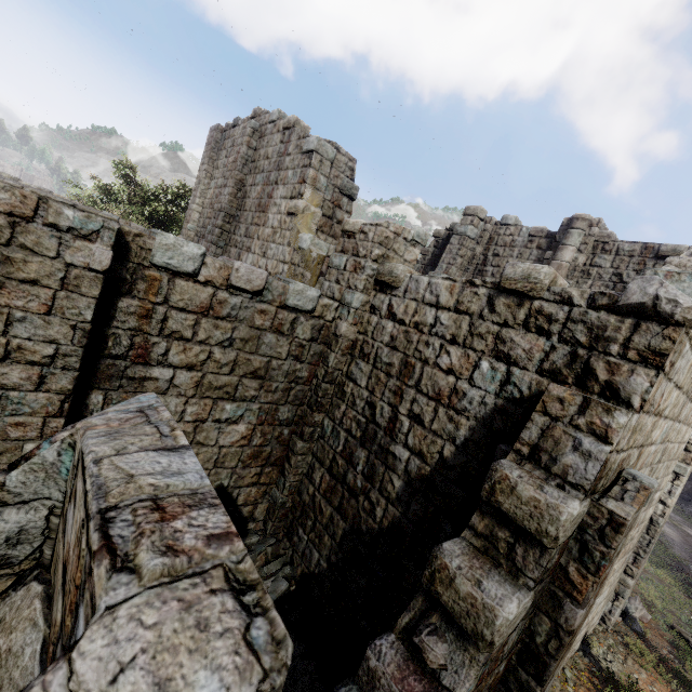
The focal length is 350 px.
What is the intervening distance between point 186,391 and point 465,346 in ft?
15.1

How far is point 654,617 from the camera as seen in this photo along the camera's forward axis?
11.4 metres

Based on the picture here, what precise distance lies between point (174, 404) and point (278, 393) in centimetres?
191

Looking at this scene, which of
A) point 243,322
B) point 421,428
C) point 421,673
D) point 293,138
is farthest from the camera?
point 293,138

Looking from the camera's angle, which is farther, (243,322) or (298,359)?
(298,359)

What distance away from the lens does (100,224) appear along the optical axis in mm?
4160

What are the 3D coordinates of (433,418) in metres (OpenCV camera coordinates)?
(1.38, 1.15, 5.47)

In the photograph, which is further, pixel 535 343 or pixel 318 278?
pixel 318 278

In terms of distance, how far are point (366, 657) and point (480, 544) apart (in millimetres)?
1542

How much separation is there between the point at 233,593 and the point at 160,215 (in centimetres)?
2661

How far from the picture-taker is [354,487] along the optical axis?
6441 mm

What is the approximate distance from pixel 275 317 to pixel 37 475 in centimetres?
528

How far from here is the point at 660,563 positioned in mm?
15266

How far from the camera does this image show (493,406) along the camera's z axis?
4.80 m

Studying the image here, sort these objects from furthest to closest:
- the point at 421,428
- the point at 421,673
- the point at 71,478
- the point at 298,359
the point at 298,359 → the point at 421,428 → the point at 421,673 → the point at 71,478

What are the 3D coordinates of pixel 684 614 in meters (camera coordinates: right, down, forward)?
(11.91, 9.44, 12.16)

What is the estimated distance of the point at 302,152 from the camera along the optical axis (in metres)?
10.5

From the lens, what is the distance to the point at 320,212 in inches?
406

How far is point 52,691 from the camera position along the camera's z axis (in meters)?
0.53

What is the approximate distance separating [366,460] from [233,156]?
43.9ft

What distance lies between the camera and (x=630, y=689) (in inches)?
314

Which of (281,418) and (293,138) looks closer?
(281,418)

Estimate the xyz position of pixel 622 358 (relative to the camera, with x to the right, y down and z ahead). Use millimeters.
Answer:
(3066, 138, 3840)
